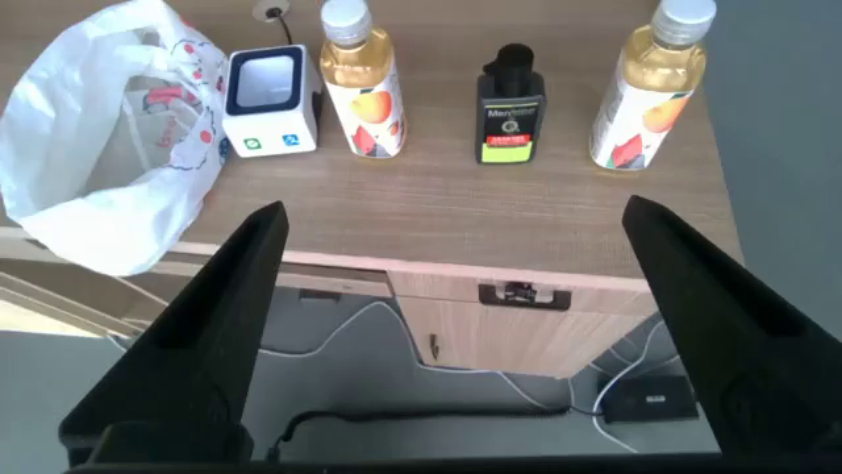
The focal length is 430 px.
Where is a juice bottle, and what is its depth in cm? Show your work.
Pixel: (361, 86)
Edges: (325, 84), (397, 72)
Apparent size = sqrt((397 - 325)**2 + (84 - 72)**2) = 73 px
True size ~ 6.7 cm
Depth = focal length * true size / apparent size = 430 * 6.7 / 73 = 39.5 cm
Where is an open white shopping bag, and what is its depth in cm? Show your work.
Pixel: (105, 158)
Edges: (34, 238), (201, 33)
Apparent size = sqrt((201 - 34)**2 + (238 - 33)**2) = 264 px
True size ~ 30.7 cm
Depth = focal length * true size / apparent size = 430 * 30.7 / 264 = 50.0 cm
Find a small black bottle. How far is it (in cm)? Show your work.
Pixel: (509, 112)
Edges: (478, 102), (545, 105)
Apparent size = sqrt((545 - 478)**2 + (105 - 102)**2) = 67 px
True size ~ 6.1 cm
Depth = focal length * true size / apparent size = 430 * 6.1 / 67 = 39.1 cm
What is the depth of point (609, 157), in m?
0.440
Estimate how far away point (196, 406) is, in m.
0.068
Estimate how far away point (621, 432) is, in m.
1.001
